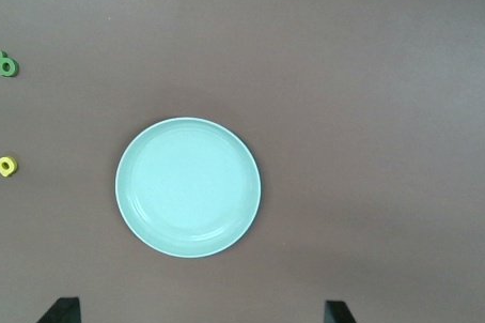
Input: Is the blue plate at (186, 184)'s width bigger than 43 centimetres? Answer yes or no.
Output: no
